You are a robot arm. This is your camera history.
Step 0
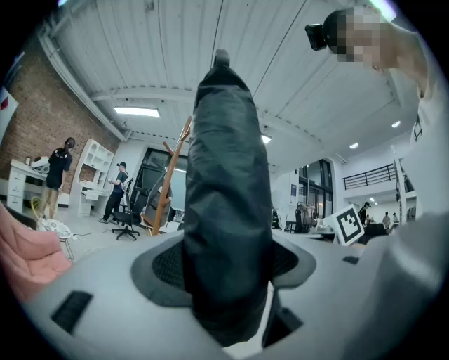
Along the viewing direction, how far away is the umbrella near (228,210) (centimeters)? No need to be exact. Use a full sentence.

Measured from the camera, the umbrella near (228,210) is 7 cm away.

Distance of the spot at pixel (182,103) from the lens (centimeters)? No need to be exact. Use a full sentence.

The image puts the spot at pixel (182,103) at a depth of 163 cm.

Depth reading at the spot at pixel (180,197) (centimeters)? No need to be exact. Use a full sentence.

The spot at pixel (180,197) lies at roughly 298 cm from the camera.

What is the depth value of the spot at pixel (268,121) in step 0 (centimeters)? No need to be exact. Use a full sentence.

The distance from the camera to the spot at pixel (268,121) in step 0 is 152 cm.

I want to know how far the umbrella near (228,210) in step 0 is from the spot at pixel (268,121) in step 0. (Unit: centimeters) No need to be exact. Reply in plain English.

Straight-line distance, the umbrella near (228,210) in step 0 to the spot at pixel (268,121) in step 0: 189 cm.

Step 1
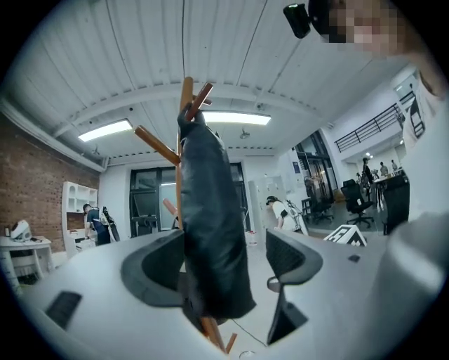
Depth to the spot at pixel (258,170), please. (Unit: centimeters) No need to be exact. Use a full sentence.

The distance between the lens and the spot at pixel (258,170) is 299 cm.

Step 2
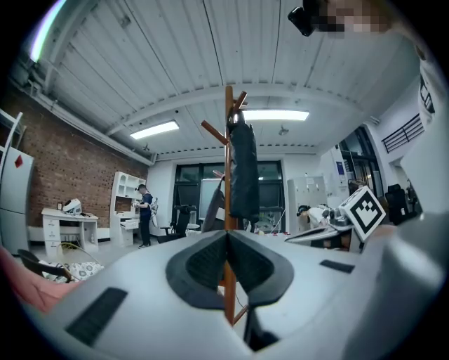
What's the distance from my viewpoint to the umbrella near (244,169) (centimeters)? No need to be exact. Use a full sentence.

The umbrella near (244,169) sits 22 cm from the camera.

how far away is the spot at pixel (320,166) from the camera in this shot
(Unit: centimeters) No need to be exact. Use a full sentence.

The image puts the spot at pixel (320,166) at a depth of 243 cm.

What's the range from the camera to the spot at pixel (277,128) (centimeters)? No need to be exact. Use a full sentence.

The spot at pixel (277,128) has a depth from the camera of 201 cm.

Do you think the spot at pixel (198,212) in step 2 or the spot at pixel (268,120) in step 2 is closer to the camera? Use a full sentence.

Of the spot at pixel (198,212) in step 2 and the spot at pixel (268,120) in step 2, the lower depth value goes to the spot at pixel (268,120) in step 2.

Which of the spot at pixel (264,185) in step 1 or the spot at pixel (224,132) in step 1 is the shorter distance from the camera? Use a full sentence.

Between the spot at pixel (264,185) in step 1 and the spot at pixel (224,132) in step 1, the lens is nearest to the spot at pixel (224,132) in step 1.

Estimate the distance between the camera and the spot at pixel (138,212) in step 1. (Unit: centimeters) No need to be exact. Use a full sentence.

The spot at pixel (138,212) in step 1 lies at roughly 230 cm from the camera.

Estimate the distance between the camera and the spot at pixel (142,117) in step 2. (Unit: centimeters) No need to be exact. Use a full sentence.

The range from the camera to the spot at pixel (142,117) in step 2 is 139 cm.

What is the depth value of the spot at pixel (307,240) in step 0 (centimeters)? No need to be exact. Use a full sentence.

The depth of the spot at pixel (307,240) in step 0 is 7 cm.

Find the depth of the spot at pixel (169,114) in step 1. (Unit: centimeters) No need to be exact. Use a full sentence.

The camera sees the spot at pixel (169,114) in step 1 at a depth of 145 cm.

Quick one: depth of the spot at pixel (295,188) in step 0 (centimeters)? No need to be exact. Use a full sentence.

The spot at pixel (295,188) in step 0 sits 359 cm from the camera.

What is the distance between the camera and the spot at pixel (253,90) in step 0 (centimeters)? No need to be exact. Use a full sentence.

Along the camera's viewing axis, the spot at pixel (253,90) in step 0 is 122 cm out.

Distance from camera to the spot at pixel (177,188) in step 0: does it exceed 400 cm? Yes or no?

no

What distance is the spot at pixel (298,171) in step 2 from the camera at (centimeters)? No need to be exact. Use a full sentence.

The camera's distance to the spot at pixel (298,171) in step 2 comes out to 252 cm.

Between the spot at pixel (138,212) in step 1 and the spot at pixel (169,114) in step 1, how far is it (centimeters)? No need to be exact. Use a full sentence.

In the real scene, the spot at pixel (169,114) in step 1 and the spot at pixel (138,212) in step 1 are separated by 251 cm, point to point.

